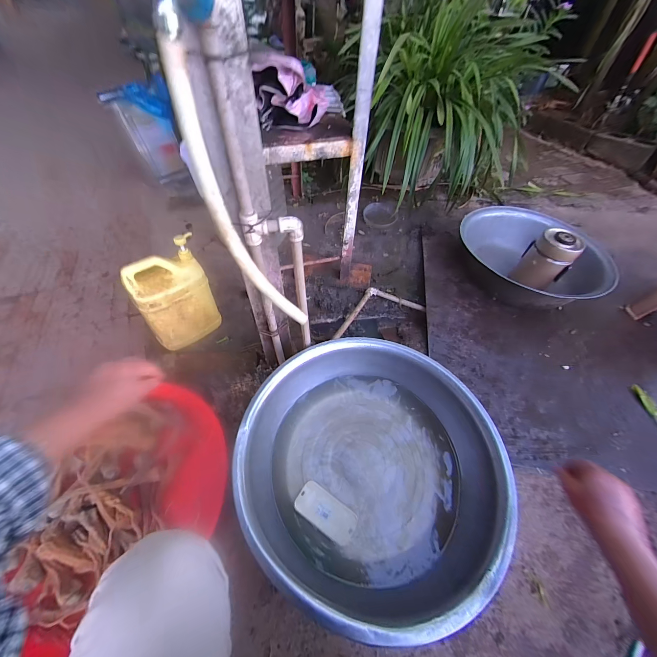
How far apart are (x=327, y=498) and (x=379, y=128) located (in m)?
1.40

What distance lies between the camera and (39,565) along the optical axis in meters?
0.54

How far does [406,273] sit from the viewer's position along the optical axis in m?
1.26

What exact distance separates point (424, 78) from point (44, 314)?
5.736ft

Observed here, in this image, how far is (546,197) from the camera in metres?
1.82

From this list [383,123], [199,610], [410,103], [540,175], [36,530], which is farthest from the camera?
[540,175]

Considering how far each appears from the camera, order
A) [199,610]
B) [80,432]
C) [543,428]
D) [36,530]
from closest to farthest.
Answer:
[199,610] → [80,432] → [36,530] → [543,428]

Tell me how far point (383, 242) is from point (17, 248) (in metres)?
1.65

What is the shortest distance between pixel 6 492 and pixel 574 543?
3.071ft

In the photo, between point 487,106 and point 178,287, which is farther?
point 487,106

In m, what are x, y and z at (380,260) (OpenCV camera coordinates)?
(0.241, -0.319, 1.303)

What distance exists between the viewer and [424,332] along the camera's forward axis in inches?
40.15

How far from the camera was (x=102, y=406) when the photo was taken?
13.95 inches

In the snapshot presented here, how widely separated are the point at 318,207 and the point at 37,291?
4.099ft

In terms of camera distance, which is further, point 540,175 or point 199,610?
point 540,175

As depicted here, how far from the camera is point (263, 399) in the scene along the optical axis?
25.25 inches

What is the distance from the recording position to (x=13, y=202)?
149.5cm

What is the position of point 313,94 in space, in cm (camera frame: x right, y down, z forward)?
(-4.3, -64.8, 77.2)

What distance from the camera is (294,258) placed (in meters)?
0.55

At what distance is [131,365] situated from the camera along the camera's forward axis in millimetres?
405

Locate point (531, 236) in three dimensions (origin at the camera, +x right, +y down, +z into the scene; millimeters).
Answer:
(814, -370, 1119)

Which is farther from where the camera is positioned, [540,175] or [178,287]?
[540,175]

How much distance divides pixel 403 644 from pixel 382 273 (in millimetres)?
1119
